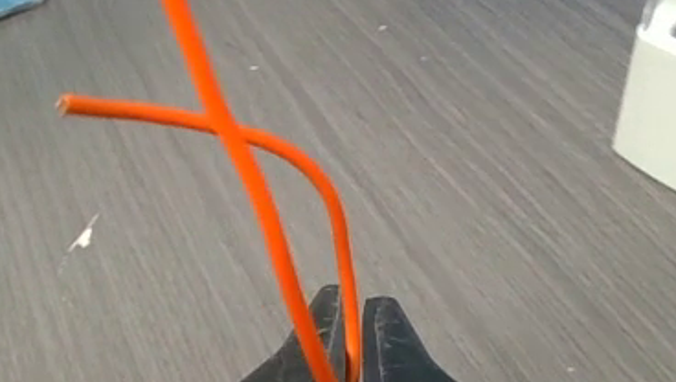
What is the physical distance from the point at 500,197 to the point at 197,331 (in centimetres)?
14.3

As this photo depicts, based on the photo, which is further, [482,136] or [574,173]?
[482,136]

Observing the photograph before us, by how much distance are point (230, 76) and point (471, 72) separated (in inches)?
5.25

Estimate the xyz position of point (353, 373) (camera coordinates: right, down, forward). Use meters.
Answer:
(0.003, 0.029, 0.125)

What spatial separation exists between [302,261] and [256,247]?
2.5cm

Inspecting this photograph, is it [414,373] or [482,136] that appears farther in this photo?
[482,136]

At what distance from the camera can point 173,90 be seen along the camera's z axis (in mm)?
446

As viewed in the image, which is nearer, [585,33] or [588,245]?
[588,245]

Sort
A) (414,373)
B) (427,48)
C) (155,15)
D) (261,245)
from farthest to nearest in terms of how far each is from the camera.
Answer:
(155,15) → (427,48) → (261,245) → (414,373)

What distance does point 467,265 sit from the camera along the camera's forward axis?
325 mm

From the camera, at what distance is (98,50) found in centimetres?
49.0

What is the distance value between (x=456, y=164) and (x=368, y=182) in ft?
0.135

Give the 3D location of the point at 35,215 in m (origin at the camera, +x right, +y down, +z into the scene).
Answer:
(-0.155, 0.013, 0.415)

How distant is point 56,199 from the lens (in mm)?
419

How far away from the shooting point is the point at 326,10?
1.485 ft

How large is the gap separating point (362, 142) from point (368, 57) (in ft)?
0.192

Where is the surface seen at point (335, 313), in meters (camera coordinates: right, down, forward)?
(0.000, 0.020, 0.128)

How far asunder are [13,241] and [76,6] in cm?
18.7

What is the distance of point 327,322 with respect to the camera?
12.3cm

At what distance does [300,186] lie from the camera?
0.377 meters

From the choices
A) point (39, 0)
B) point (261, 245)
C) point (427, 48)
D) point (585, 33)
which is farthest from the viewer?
point (39, 0)

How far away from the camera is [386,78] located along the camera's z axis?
1.330 ft

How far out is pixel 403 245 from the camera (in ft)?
1.113
